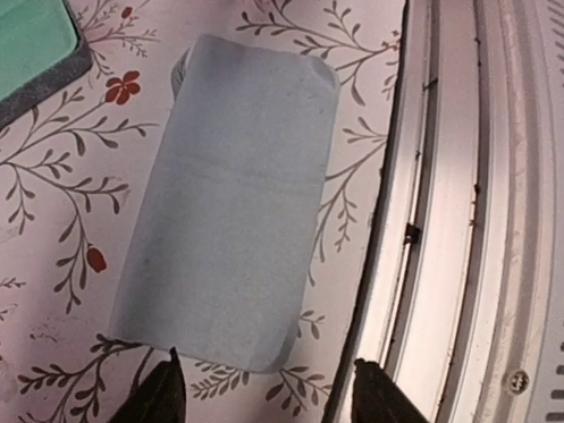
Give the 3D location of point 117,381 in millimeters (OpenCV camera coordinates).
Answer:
(-62, 66, 130)

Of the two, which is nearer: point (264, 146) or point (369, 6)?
point (264, 146)

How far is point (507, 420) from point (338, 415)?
0.076 meters

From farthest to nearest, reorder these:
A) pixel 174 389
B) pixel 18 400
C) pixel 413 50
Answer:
pixel 413 50 → pixel 18 400 → pixel 174 389

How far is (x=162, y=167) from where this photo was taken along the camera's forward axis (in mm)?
151

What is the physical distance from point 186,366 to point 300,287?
0.052m

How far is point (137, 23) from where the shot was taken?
0.553ft

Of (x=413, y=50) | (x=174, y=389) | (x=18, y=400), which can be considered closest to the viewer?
(x=174, y=389)

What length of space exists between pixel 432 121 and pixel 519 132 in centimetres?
4.9

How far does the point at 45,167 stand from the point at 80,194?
0.023 metres

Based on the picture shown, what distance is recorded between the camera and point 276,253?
0.479ft

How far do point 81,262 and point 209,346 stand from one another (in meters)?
0.061

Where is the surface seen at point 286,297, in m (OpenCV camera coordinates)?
(0.002, 0.032, 0.142)

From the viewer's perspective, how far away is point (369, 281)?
14.6 centimetres

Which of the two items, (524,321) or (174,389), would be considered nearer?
(174,389)

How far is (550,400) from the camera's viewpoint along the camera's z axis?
13.3 centimetres

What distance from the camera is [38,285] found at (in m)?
0.136

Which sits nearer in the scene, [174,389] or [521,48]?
[174,389]

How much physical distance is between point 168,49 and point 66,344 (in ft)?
0.453

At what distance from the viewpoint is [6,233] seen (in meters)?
0.139

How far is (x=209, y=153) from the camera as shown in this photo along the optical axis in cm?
15.4

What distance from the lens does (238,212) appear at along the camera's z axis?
0.488ft

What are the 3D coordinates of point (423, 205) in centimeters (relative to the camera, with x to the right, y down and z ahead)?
(5.9, -0.2, 15.4)
